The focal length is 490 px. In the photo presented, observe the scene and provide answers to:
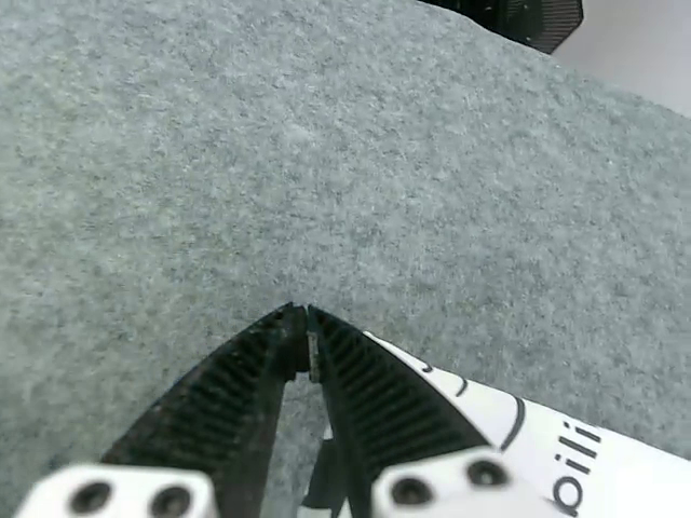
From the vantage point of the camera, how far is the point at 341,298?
0.649 ft

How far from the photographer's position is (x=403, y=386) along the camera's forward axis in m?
0.102

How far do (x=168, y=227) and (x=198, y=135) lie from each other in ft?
0.141

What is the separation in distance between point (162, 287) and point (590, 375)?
7.37 inches

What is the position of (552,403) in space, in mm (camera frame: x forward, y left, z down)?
(211, -91, 65)

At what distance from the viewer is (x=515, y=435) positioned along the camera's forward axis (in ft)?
0.552

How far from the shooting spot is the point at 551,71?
0.896 feet

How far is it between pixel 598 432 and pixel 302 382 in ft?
0.360

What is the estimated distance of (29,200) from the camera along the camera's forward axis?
0.178m

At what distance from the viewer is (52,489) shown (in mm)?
72

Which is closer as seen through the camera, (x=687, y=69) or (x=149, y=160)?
(x=149, y=160)

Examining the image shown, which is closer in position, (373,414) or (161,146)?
(373,414)

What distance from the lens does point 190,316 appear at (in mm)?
179

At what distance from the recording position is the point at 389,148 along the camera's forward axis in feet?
0.750

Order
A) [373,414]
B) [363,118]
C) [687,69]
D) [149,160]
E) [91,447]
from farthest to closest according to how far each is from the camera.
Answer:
[687,69] > [363,118] > [149,160] > [91,447] > [373,414]

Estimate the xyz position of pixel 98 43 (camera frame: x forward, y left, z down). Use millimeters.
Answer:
(207, 101, -88)

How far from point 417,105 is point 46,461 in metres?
0.209
